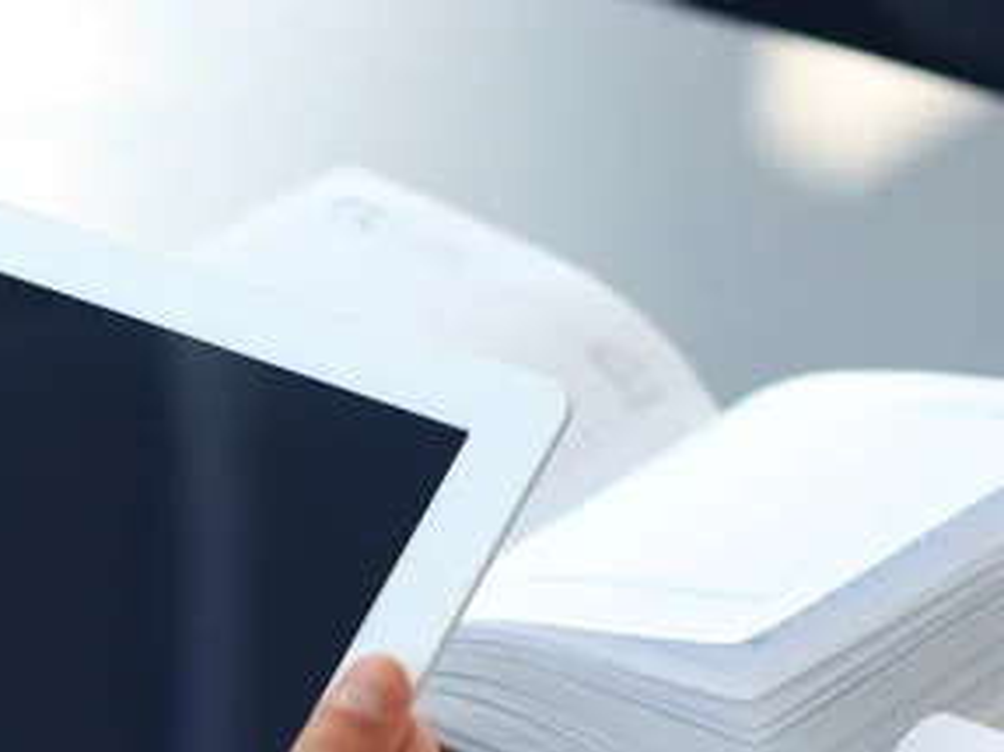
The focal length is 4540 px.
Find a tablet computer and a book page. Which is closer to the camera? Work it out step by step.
Tablet computer: pixel (61, 578), depth: about 114.1 cm
Book page: pixel (481, 313), depth: about 143.3 cm
Comparison: 114.1 < 143.3
Closer: tablet computer
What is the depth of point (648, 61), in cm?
172.1
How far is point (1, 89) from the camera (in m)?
1.689
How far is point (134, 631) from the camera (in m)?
1.129
